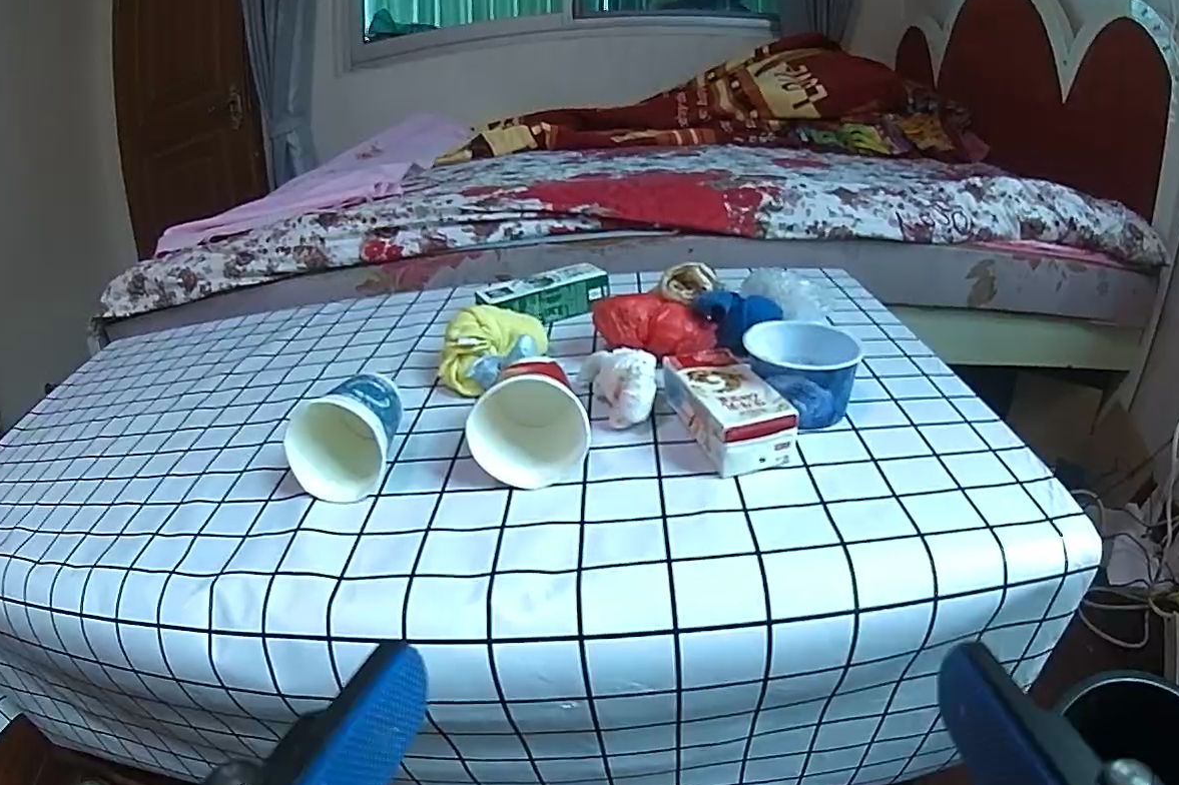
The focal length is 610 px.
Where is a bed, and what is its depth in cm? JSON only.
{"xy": [654, 211], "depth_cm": 75.9}
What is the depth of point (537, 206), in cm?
74.5
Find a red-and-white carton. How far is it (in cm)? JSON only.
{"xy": [733, 413], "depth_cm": 36.2}
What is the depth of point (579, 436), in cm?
36.1
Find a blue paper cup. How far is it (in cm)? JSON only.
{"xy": [341, 436], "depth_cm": 34.8}
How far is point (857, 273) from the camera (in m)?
0.809
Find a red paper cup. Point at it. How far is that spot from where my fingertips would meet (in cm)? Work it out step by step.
Where the fingertips would meet: pixel (673, 632), depth ≈ 13.1 cm
Red paper cup: pixel (529, 423), depth ≈ 35.8 cm
Forward = object depth − fingertip depth = 35.8 − 13.1 = 22.7 cm
Right of the fingertips ≈ -8.6 cm
Down from the fingertips ≈ -6.4 cm
Total distance = √(forward² + right² + down²) = √(22.7² + (-8.6)² + (-6.4)²) = 25.1 cm
